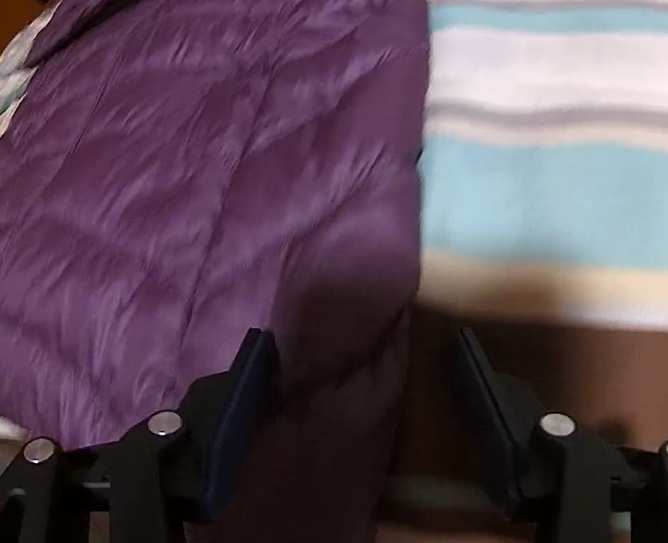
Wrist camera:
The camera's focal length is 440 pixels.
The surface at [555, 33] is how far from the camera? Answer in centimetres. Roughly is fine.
14 centimeters.
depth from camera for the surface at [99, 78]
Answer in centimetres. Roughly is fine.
25 centimeters.
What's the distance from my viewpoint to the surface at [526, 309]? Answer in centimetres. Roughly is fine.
12 centimeters.
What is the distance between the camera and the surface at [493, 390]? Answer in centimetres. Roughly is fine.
9 centimeters.
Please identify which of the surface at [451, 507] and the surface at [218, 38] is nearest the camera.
The surface at [451, 507].
